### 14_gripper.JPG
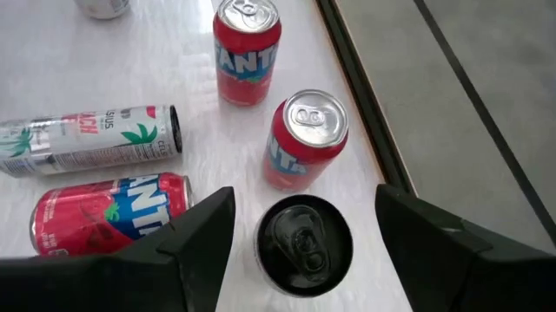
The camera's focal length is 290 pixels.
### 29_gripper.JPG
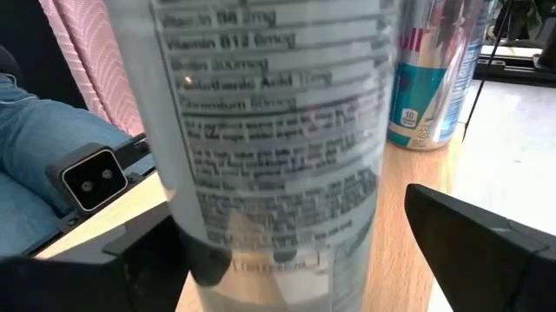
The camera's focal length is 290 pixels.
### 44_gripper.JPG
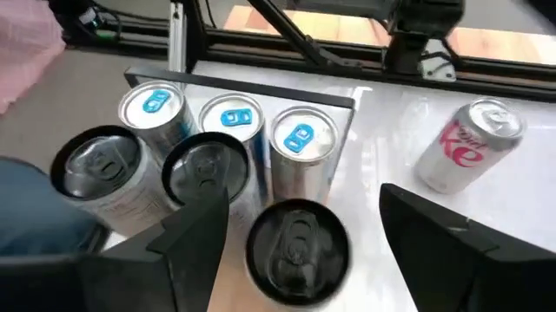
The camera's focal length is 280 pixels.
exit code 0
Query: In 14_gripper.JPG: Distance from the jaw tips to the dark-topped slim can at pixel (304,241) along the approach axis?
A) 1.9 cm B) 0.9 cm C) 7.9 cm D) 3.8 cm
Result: D
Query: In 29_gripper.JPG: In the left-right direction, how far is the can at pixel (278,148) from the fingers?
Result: Left: 1.0 cm
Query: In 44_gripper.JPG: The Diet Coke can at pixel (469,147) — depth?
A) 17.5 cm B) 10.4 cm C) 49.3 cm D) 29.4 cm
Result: D
